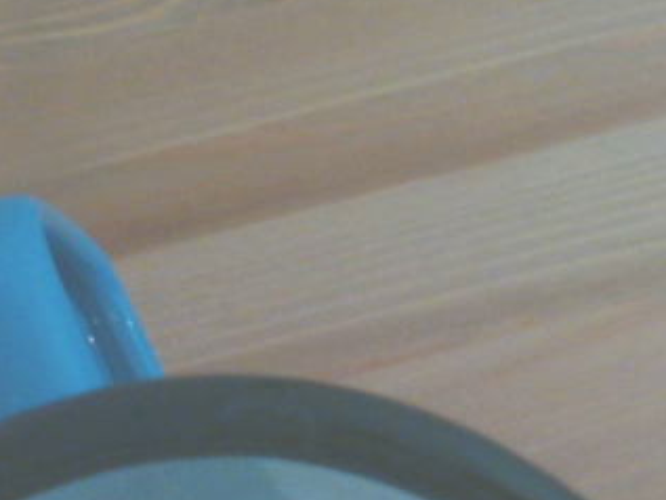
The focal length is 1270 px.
If you stretched a string from point (362, 167) straight to point (498, 196), how long would it be? 4.8 centimetres
From where this photo was taken, how far away is point (595, 122)? 43.5 centimetres
What's the range from the camera to point (585, 99)? 43.8 centimetres
How much distance separates the camera from point (498, 196)? 42.7 centimetres
What distance is there between point (604, 202) and point (595, 122)? 3.0 centimetres
From this vantage point, how far off is point (604, 202)? 42.4 centimetres
Is distance camera to point (463, 223) smaller than 96 centimetres? Write 1 for yes and 0 for no. 1
camera to point (650, 43) distance pls 44.5 centimetres
